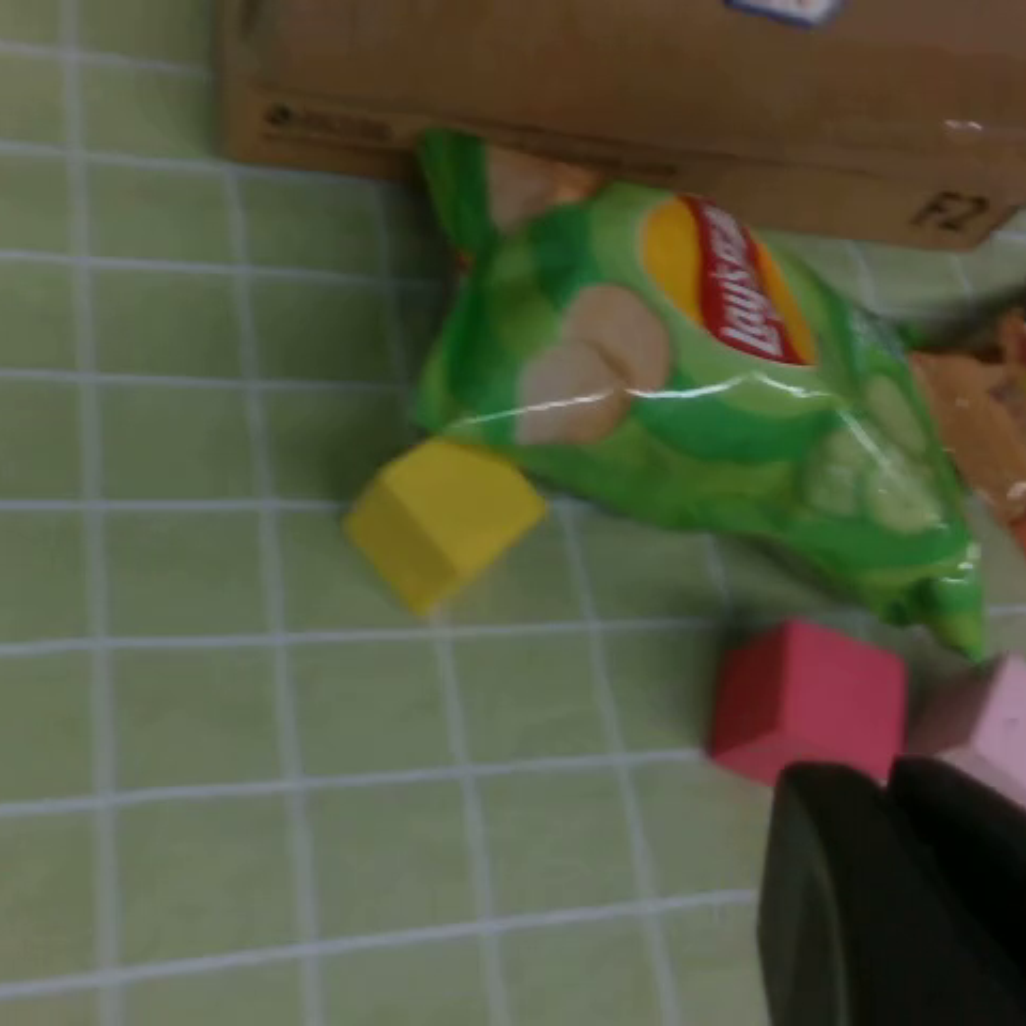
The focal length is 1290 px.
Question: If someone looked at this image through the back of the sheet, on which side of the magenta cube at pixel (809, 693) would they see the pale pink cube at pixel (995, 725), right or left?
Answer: left

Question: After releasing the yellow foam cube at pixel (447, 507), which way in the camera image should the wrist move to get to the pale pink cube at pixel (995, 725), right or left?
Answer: right

